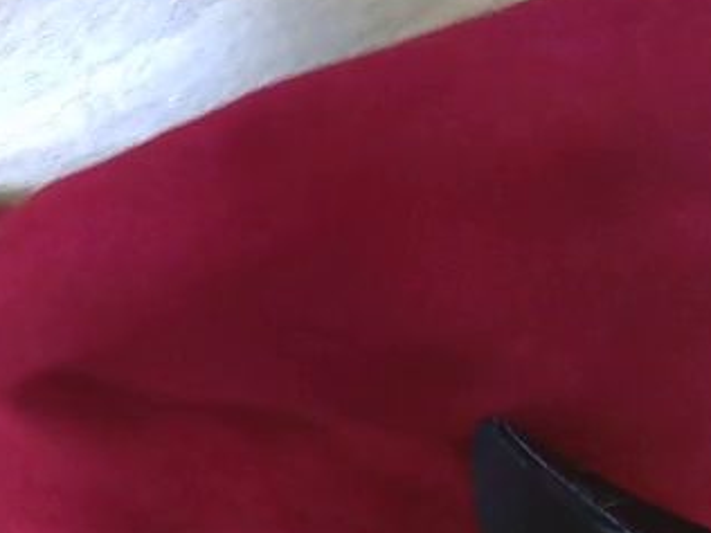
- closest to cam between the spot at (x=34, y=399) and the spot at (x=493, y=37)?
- The spot at (x=493, y=37)
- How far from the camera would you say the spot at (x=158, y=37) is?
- Around 13.9 cm
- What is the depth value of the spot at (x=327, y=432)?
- Around 15.4 cm
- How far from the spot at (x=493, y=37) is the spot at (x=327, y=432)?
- Around 7.0 cm
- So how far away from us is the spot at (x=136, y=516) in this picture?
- Around 16.5 cm
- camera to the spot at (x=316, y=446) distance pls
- Around 15.5 cm
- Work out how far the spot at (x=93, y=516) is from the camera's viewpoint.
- Around 16.7 cm
